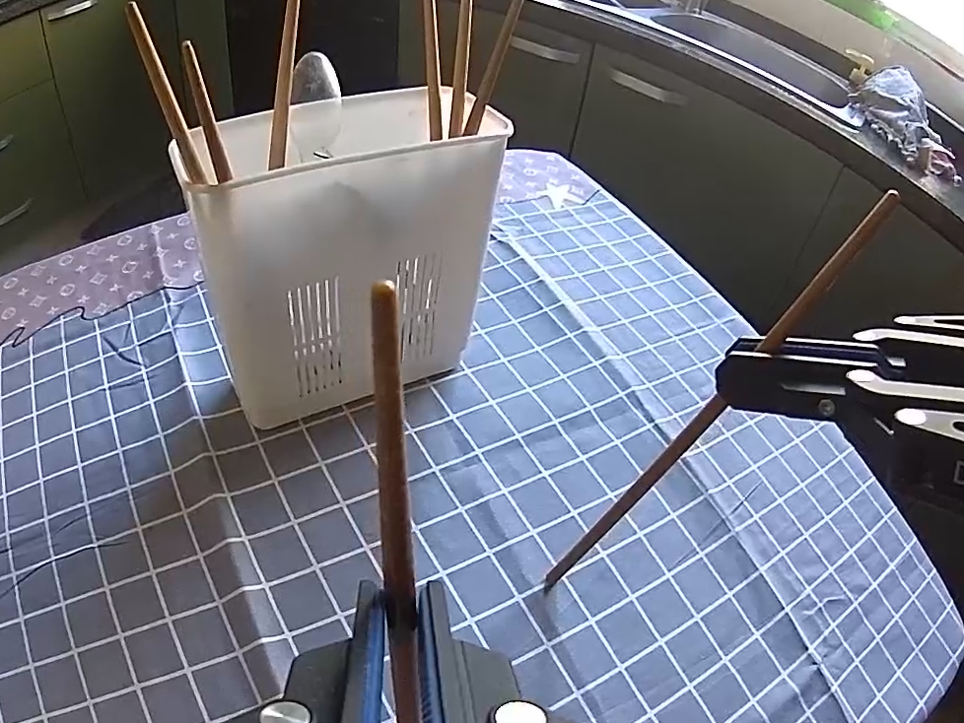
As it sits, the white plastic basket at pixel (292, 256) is 6 inches tall.
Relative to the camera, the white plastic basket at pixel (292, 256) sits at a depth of 10 inches.
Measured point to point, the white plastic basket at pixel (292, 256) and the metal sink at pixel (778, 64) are 45 inches apart.
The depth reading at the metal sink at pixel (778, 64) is 32 inches.
